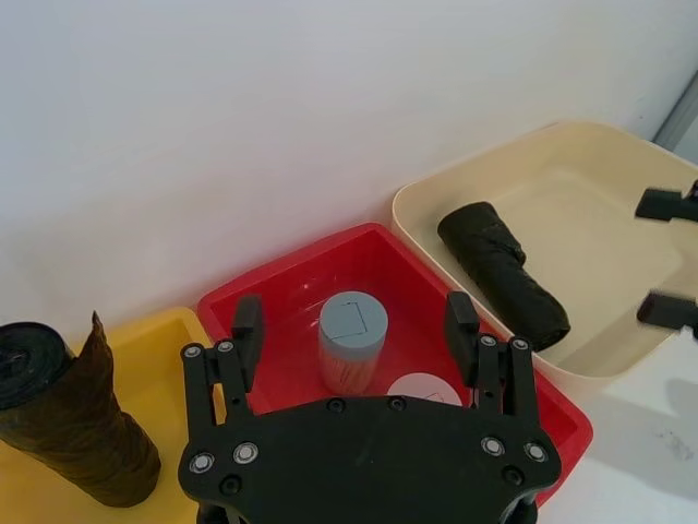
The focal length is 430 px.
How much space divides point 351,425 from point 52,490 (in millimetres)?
314

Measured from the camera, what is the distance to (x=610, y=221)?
20.80 inches

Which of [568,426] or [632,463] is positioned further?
[632,463]

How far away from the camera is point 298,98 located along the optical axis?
30.1 cm

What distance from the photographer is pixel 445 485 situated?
0.091 metres

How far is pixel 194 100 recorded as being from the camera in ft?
0.853

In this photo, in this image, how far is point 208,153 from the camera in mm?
287

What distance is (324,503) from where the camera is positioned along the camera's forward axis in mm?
89

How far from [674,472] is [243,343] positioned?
368 millimetres

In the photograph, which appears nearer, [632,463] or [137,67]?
[137,67]

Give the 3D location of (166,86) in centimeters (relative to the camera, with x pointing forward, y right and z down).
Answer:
(24.5, -10.5, -10.4)

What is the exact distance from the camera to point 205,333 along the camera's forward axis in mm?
318

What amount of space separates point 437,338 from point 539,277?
6.26 inches

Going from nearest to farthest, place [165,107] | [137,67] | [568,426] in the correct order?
1. [137,67]
2. [165,107]
3. [568,426]

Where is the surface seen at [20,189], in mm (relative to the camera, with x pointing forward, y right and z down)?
(235, -182, -43)

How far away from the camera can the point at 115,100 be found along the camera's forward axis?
235 millimetres

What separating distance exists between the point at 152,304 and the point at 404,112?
0.262m

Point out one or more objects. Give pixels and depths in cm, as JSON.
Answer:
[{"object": "garbage bag", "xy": [504, 274], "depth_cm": 40.9}]
